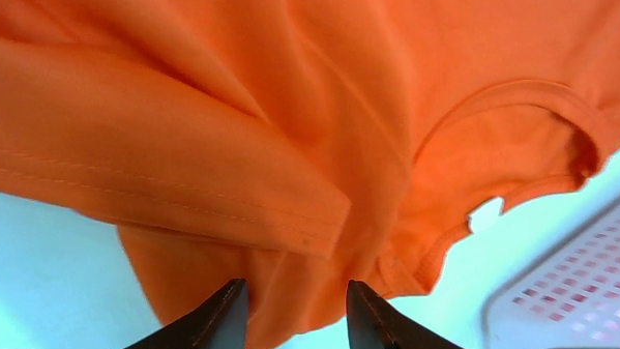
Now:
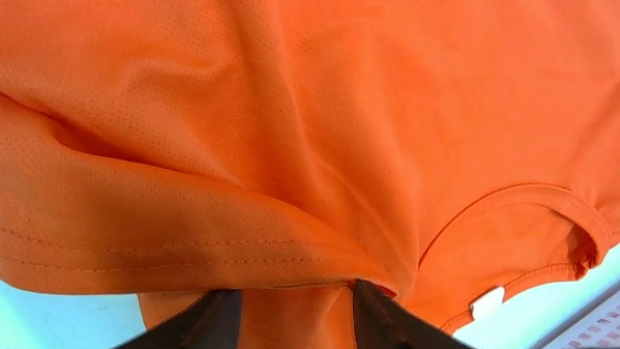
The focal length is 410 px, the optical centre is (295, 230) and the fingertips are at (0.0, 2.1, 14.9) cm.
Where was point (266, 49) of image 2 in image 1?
out of view
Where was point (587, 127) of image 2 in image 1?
[591, 15]
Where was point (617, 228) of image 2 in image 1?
[618, 131]
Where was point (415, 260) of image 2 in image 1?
[409, 159]
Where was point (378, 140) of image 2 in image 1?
[367, 13]
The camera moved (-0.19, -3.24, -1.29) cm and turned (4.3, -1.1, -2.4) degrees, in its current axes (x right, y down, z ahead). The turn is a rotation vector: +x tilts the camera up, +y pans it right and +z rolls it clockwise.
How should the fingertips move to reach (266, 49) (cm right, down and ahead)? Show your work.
Match in image 1: out of view, so can't triangulate
Depth ~ 14.1 cm
Right of the camera = (x - centre x) * depth / focal length = (266 - 295) * 14.1 / 410 = -1.0 cm
Down from the camera = (y - centre y) * depth / focal length = (49 - 230) * 14.1 / 410 = -6.2 cm
Offset = (right, down, depth) - fingertips = (-1.0, -6.2, 14.1) - (0.0, 2.1, 14.9) = (-1.0, -8.3, -0.8) cm
Is that point where the fingertips would close? no
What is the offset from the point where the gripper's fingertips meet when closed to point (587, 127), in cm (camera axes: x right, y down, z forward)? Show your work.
Match in image 1: (591, 15)
Lens distortion: small
Corrected for the turn = (591, 15) rotated by (-4.3, 1.1, 2.4) degrees = (601, 62)
Disparity in y = 62 - 127 = -65 px
Pixels from centre = 62 - 230 = -168 px
Depth = (focal length * move down - pixels from centre * move ahead) / disparity = (410 * (-3.24) - (-168) * (-1.29)) / (-65) = (-1328.4 - 216.72) / (-65) = -1545.12 / (-65) = 23.8 cm
Right of the camera ~ 17.2 cm
Down from the camera ~ -6.0 cm
Offset = (right, down, depth) - fingertips = (17.2, -6.0, 23.8) - (0.0, 2.1, 14.9) = (17.2, -8.1, 8.9) cm
Is that point where the fingertips would close? no
